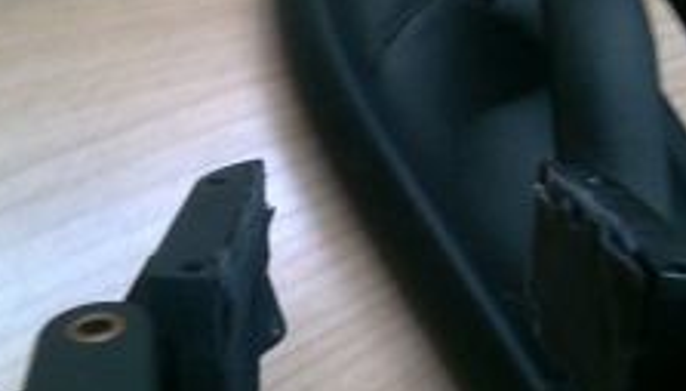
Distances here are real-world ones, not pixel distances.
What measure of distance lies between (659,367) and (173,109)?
5.17 inches

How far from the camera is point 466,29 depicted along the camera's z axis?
7.94 inches

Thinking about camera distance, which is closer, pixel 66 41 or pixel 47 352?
pixel 47 352

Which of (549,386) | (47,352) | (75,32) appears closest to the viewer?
(47,352)

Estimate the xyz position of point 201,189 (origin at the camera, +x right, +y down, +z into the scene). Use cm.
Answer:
(-2.1, -0.1, 9.8)

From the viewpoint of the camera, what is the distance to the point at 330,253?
173 millimetres

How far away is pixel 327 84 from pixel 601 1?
2.70 inches

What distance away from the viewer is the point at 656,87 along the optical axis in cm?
15.4

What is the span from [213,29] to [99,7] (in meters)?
0.030

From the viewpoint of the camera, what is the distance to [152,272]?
7.6 centimetres

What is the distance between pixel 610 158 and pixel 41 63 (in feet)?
0.449

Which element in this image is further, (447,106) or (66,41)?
(447,106)

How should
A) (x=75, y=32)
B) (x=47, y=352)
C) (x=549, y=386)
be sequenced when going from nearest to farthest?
(x=47, y=352) < (x=549, y=386) < (x=75, y=32)

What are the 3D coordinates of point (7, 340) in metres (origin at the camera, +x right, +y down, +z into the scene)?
(-0.070, 0.030, 0.138)

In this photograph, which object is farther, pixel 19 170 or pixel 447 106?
pixel 447 106

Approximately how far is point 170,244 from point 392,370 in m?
0.099

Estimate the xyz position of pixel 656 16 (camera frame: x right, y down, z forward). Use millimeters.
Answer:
(124, -70, 265)

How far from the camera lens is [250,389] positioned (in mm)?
91

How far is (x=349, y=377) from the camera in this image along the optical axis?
162 millimetres

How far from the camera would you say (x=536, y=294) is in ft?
0.366

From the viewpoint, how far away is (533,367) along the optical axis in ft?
0.494

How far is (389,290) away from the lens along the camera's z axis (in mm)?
175
